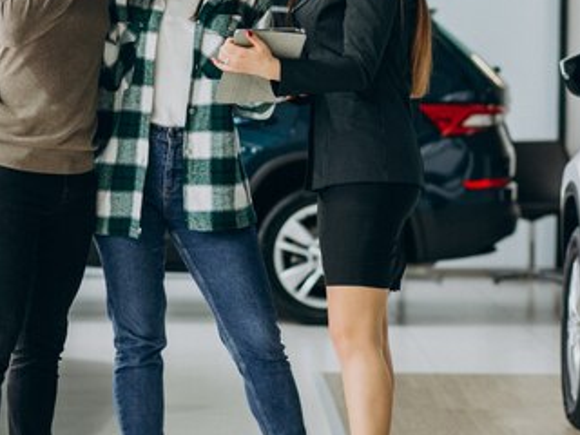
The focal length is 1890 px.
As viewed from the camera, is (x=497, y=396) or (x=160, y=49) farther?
(x=497, y=396)

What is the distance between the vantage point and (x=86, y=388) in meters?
7.23

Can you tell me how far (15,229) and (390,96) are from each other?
0.91 m

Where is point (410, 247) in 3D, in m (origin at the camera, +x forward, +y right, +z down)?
(9.34, 0.59, 0.15)

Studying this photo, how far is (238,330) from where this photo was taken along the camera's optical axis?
4.63 meters

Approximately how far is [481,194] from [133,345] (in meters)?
4.84

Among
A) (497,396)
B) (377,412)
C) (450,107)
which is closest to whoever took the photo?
(377,412)

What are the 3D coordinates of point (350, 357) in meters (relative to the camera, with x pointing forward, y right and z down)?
(4.23, 0.14, 0.31)

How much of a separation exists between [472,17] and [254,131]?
370 cm

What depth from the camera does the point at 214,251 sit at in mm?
4564

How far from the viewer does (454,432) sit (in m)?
6.29

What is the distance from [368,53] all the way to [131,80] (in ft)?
2.16

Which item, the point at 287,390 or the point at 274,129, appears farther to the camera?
the point at 274,129

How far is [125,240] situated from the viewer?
4509mm

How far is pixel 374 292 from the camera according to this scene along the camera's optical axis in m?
4.21

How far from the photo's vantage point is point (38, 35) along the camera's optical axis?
4.20 metres

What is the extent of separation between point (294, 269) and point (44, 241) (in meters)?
4.88

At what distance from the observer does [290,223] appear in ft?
30.3

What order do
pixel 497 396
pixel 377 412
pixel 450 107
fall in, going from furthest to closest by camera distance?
pixel 450 107 > pixel 497 396 > pixel 377 412

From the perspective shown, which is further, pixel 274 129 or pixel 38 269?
pixel 274 129

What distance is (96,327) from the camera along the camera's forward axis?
365 inches

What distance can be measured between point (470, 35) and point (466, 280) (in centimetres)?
164

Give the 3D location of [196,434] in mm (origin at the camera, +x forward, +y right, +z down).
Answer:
(6231, -308, 716)
